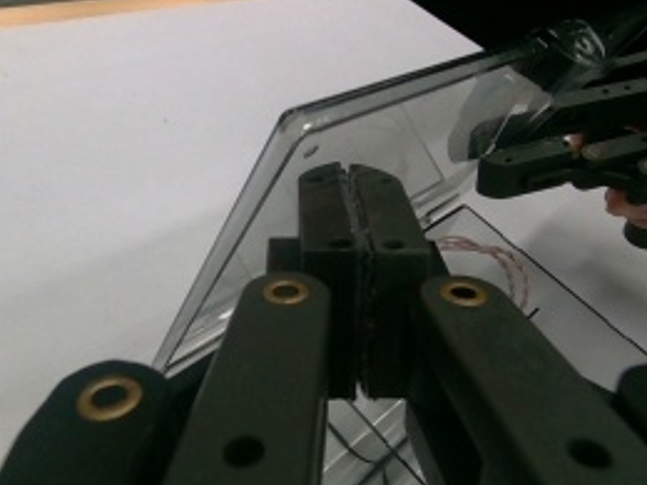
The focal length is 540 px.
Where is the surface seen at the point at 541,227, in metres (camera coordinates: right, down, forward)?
(0.147, -0.010, 0.367)

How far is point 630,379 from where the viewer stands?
6.3 cm

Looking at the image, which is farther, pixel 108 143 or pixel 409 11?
pixel 409 11

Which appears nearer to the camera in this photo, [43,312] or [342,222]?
[342,222]

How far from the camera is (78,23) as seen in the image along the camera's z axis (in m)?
0.38

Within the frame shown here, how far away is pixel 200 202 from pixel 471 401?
0.25 meters

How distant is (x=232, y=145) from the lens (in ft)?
1.10

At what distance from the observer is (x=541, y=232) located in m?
0.36

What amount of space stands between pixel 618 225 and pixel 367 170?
33.7cm

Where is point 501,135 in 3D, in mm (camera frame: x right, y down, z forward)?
(76, -46, 231)

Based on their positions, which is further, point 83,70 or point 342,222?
point 83,70

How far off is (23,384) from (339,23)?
414mm

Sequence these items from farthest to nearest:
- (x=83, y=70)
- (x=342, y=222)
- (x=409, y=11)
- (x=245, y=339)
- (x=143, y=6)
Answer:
(x=409, y=11), (x=143, y=6), (x=83, y=70), (x=342, y=222), (x=245, y=339)

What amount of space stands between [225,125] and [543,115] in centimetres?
19.4

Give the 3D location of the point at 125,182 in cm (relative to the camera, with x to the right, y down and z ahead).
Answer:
(-10.9, -3.3, 29.2)

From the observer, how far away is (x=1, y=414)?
0.20 metres

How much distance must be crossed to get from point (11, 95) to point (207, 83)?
0.12 m

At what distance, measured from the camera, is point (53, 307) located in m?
0.23

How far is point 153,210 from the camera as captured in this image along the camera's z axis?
0.28m

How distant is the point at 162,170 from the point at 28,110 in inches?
3.50

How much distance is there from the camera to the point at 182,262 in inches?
10.47

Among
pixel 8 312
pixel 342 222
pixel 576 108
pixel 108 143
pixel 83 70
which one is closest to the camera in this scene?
pixel 342 222

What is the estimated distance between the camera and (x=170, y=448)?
6.2 cm
